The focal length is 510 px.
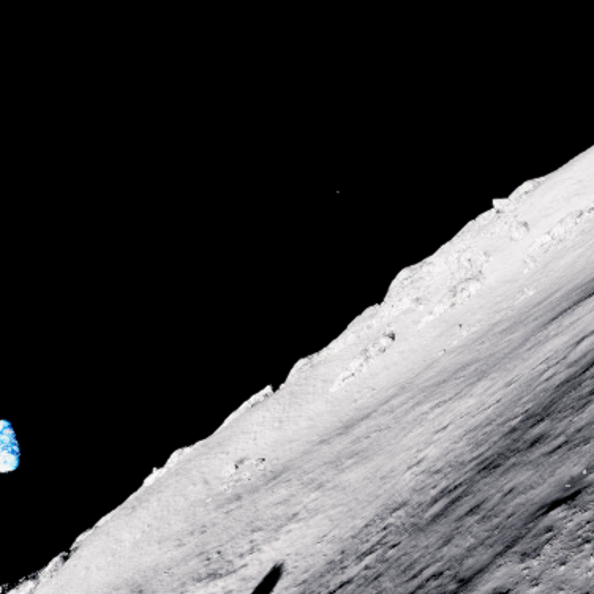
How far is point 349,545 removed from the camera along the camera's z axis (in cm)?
2136

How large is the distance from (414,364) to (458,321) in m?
8.42

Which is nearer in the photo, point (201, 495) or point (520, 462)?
point (520, 462)

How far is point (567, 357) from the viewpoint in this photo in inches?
702

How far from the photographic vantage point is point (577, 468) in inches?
276

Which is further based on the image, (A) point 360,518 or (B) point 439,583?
(A) point 360,518

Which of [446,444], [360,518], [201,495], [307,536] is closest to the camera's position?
[446,444]

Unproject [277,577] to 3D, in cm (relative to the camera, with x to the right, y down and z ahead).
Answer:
(-112, 1632, 2772)

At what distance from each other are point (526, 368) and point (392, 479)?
31.6 feet

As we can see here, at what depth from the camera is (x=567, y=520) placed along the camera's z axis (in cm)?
553

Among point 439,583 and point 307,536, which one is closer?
point 439,583

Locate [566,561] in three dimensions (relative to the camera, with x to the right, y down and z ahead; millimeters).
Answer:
(2873, 2817, 4682)

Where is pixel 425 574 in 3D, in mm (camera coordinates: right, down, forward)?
(2387, 5161, 8504)

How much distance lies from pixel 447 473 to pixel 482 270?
5939cm

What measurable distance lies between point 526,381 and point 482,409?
10.9ft

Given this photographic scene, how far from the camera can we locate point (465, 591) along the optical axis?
596 cm

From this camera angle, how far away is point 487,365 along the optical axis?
3415 centimetres

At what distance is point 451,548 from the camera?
28.3 ft

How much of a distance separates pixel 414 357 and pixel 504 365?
36188mm

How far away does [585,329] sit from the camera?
20.0 metres

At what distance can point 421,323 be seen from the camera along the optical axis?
2844 inches

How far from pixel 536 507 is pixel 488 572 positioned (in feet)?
5.10

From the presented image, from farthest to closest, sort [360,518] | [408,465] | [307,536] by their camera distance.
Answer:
1. [307,536]
2. [408,465]
3. [360,518]
